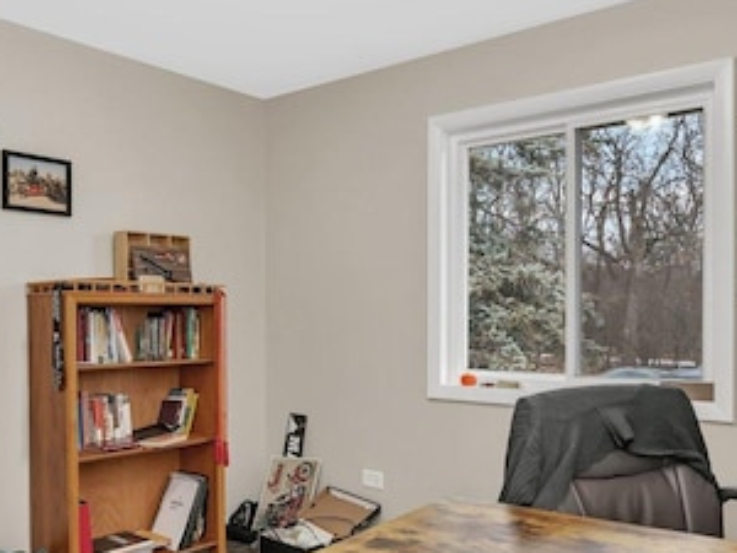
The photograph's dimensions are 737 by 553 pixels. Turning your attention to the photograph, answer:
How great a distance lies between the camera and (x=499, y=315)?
12.1 ft

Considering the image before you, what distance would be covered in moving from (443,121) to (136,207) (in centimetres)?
162

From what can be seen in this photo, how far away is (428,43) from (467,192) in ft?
2.46

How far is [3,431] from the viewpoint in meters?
3.21

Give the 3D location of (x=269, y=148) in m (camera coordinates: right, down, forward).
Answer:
(-0.60, -0.76, 4.49)

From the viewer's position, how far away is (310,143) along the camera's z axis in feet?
14.0

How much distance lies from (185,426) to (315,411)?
2.57 feet

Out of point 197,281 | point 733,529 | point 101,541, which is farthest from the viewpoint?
point 197,281

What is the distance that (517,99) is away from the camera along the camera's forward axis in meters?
3.48

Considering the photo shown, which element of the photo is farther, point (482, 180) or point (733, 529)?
point (482, 180)

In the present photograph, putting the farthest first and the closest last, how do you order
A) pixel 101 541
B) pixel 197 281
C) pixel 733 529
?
pixel 197 281 → pixel 101 541 → pixel 733 529

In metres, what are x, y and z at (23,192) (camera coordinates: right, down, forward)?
(-1.56, -0.37, 3.33)

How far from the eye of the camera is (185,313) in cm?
371

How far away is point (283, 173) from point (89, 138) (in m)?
1.16

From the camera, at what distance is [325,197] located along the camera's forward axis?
418cm

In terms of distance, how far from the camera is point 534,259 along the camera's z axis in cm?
359

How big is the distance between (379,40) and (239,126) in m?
1.13

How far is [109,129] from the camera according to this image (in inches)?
146

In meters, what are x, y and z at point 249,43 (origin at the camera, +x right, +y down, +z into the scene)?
(-0.57, -1.10, 3.59)

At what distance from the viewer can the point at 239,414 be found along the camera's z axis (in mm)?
4208

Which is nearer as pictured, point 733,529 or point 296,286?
point 733,529

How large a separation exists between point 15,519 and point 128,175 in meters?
1.74

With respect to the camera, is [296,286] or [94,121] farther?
[296,286]
